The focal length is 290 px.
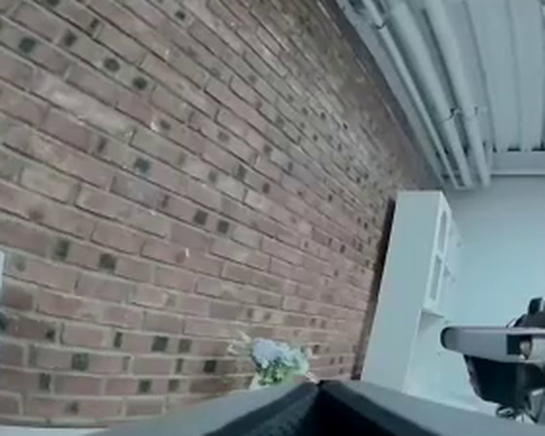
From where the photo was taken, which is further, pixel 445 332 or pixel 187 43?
pixel 187 43

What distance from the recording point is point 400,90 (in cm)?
172.2

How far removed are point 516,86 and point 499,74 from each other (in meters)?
0.18

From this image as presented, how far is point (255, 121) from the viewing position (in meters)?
0.93

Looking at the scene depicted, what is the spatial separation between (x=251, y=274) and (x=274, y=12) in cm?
92.8

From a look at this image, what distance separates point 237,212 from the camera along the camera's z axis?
2.944 feet

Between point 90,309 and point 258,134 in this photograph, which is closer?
point 90,309

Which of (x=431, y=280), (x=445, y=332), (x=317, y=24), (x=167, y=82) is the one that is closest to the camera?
(x=445, y=332)

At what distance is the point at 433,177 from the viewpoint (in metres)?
2.35

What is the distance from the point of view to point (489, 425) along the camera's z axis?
57 millimetres

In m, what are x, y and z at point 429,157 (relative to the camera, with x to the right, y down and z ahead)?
(1.315, -0.539, 2.250)

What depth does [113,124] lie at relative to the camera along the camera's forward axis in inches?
25.23

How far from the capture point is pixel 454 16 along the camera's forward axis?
134.9cm

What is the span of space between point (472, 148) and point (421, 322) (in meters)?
1.35

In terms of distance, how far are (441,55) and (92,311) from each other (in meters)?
2.04

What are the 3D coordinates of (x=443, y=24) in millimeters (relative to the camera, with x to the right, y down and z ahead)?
(746, -925, 1092)

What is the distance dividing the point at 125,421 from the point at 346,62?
1602 mm

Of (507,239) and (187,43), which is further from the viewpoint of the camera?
(507,239)

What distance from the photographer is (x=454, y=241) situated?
1.83 metres

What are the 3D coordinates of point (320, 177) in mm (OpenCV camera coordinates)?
(195, -169, 1182)

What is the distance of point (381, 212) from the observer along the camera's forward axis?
158.7 cm

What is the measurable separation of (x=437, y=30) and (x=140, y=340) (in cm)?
168.7

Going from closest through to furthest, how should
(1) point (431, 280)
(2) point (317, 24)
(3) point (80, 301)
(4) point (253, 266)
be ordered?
(3) point (80, 301) → (4) point (253, 266) → (2) point (317, 24) → (1) point (431, 280)
